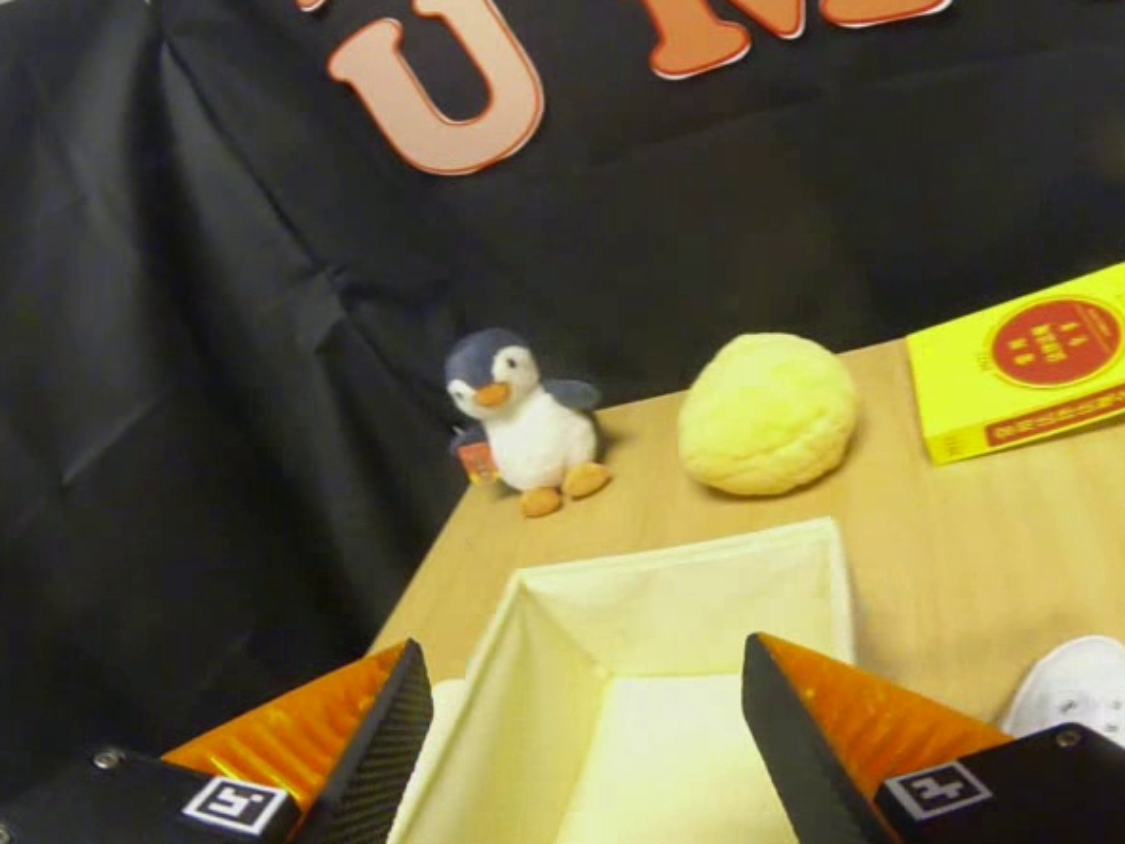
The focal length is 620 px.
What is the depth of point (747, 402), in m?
0.51
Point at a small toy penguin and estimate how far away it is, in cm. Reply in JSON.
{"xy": [527, 411], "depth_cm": 68.0}
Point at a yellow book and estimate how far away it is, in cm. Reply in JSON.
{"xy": [1084, 348], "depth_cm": 39.8}
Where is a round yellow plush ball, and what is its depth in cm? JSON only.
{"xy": [772, 405], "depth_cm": 50.0}
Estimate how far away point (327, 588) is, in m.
1.05
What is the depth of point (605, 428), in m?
0.81
